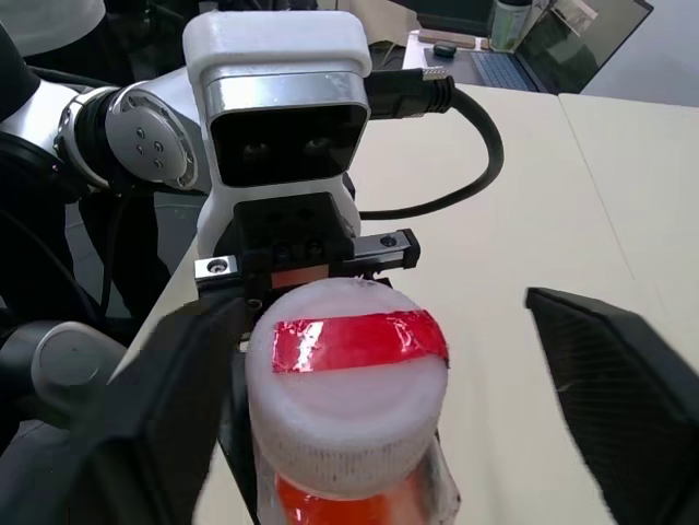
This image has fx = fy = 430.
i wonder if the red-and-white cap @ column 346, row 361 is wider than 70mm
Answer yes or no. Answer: no
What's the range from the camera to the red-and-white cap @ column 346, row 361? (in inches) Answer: Close to 3.4in.
